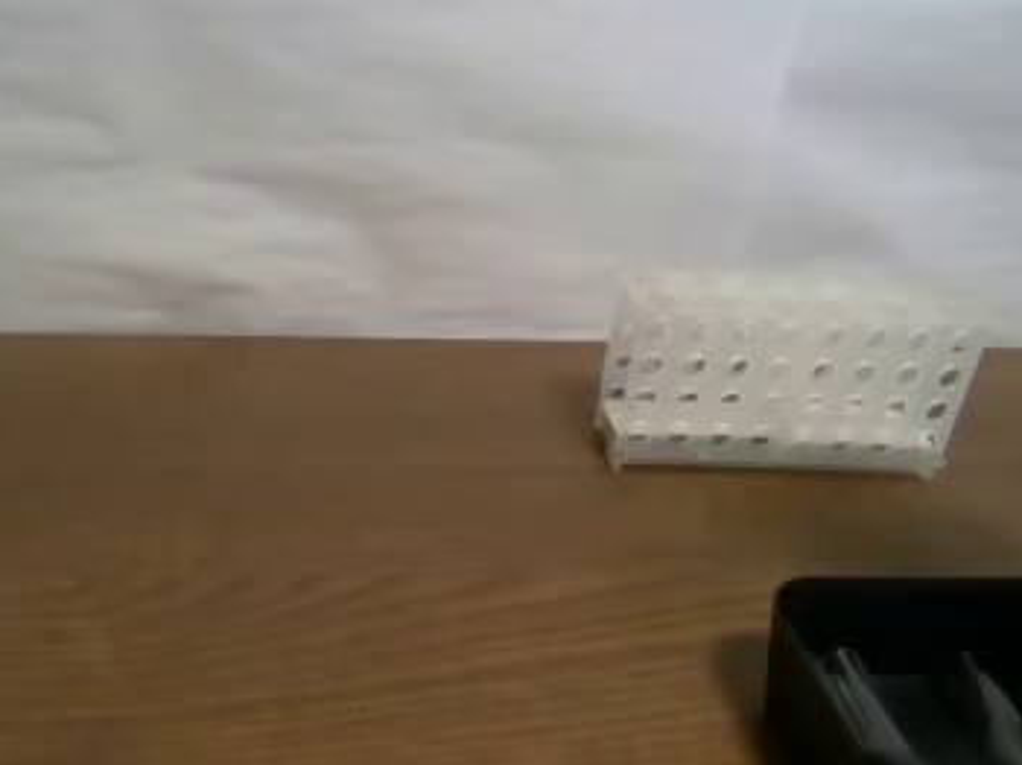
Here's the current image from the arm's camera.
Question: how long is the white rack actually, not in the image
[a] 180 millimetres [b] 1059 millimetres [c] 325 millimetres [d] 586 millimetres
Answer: [a] 180 millimetres

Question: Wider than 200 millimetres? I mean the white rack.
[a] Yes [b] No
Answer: [b] No

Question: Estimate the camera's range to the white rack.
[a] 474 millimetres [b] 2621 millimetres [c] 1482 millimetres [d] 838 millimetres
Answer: [a] 474 millimetres

